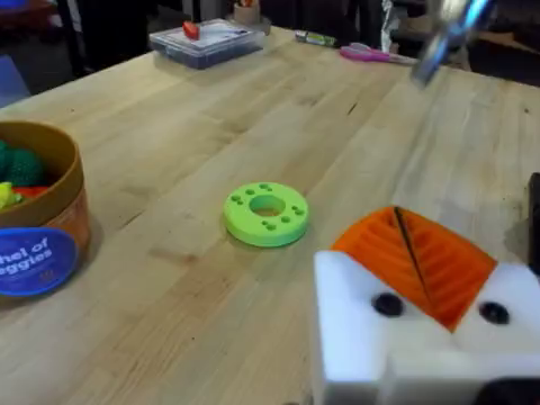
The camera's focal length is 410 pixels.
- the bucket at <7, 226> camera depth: 28.6 centimeters
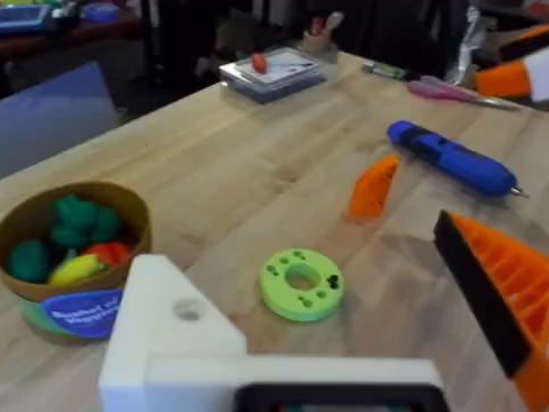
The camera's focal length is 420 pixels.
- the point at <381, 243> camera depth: 52.4 centimeters
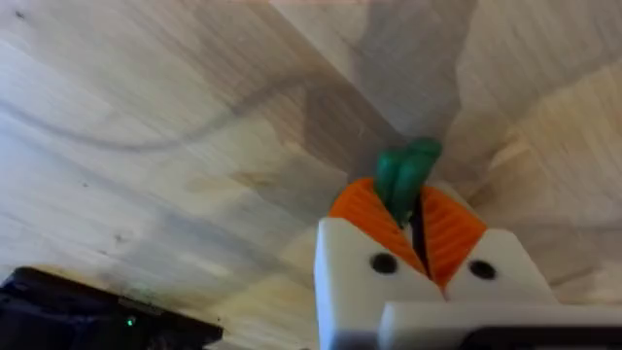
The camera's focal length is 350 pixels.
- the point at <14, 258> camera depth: 27.3 centimeters
